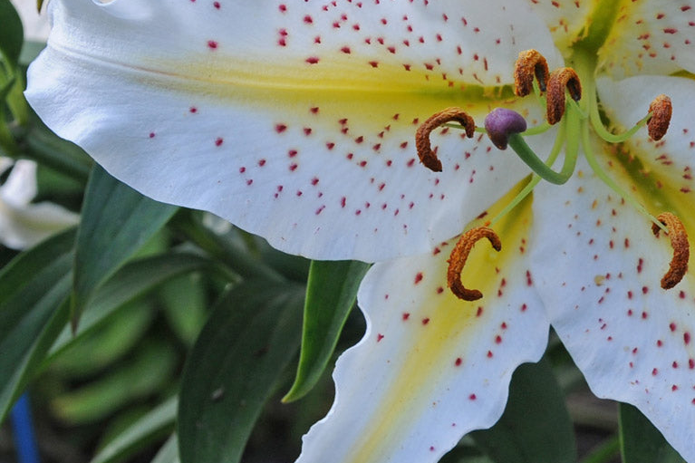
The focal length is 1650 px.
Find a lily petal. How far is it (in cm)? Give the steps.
Pixel: (293, 92)
Opposite edges: (32, 75), (506, 92)
Size in pixels = √((506 - 32)² + (92 - 75)²) = 474 px
Real size ≈ 9.6 cm
Depth = focal length · real size / size in pixels = 1650 · 9.6 / 474 = 33.4 cm
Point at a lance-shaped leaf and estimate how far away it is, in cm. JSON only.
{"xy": [232, 390], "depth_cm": 43.9}
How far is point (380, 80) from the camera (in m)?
0.346
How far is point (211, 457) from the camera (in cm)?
42.1
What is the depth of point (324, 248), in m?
0.338
